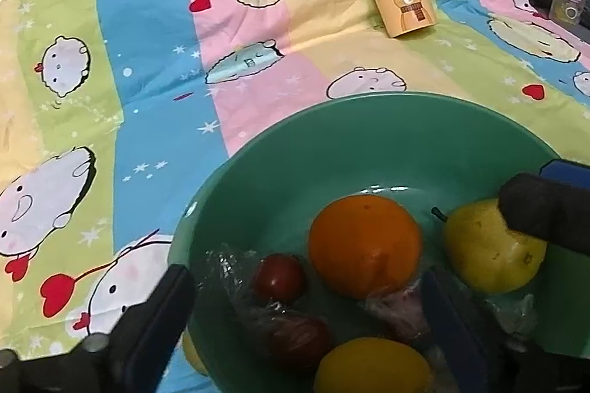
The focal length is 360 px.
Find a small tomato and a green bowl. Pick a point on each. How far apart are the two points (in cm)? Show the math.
Small tomato: at (278, 275), depth ~ 20.0 cm
Green bowl: at (369, 144), depth ~ 23.5 cm
Offset across the image ~ 9.7 cm
Depth offset = 23.5 - 20.0 = 3.5 cm
Total distance = sqrt(offset across the image**2 + depth offset**2) = sqrt(9.7**2 + 3.5**2) = 10.3 cm
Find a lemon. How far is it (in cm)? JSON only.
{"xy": [372, 386], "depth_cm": 13.2}
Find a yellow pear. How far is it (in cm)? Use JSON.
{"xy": [492, 255], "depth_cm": 16.7}
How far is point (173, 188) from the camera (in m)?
0.296
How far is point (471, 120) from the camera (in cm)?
20.5
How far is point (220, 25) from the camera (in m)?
0.402
